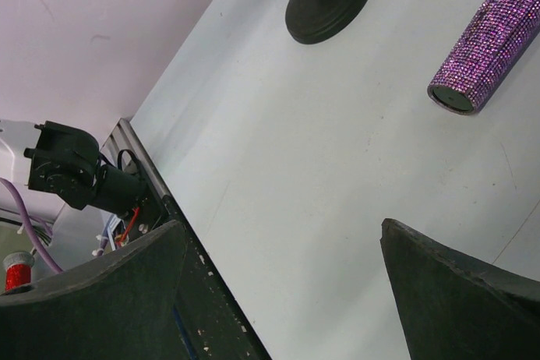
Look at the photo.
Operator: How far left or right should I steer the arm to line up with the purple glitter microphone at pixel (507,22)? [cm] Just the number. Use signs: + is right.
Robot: 13.9
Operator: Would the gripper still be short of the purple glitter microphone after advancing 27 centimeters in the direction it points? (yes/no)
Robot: no
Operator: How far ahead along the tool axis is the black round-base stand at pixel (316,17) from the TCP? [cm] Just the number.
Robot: 30.7
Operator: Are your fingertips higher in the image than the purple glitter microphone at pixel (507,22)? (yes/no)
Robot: no
